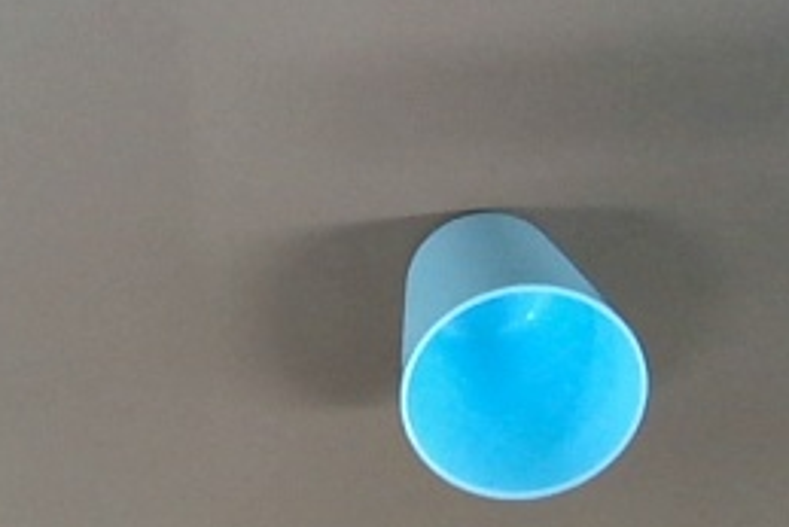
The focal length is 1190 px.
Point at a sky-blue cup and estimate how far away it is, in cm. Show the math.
Pixel: (525, 385)
Edge pixels: (525, 223), (525, 498)
Size in pixels = 498 − 223 = 275 px
Real size ≈ 9.2 cm
Distance = focal length × real size ÷ size in pixels = 1190 × 9.2 ÷ 275 = 39.8 cm
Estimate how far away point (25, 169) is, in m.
0.434
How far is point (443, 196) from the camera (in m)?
0.435
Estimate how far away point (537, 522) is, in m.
0.487
